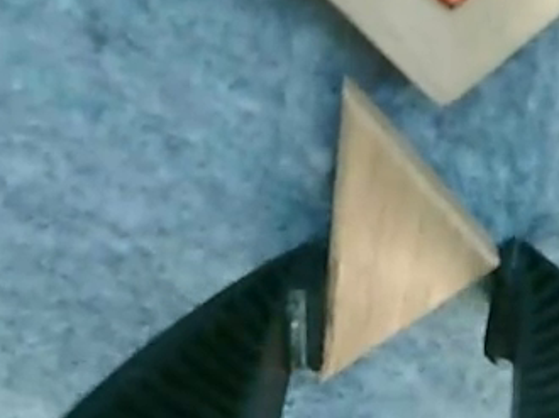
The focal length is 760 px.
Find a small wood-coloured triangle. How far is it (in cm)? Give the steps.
Location: (385, 229)
Edges: (331, 228), (488, 240)
Size in pixels = √((488 − 331)² + (240 − 228)²) = 157 px
True size ≈ 2.3 cm
Distance = focal length × true size / size in pixels = 760 × 2.3 / 157 = 11.1 cm
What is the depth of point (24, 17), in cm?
10.2
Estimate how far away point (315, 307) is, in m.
0.11
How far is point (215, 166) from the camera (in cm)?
11.1
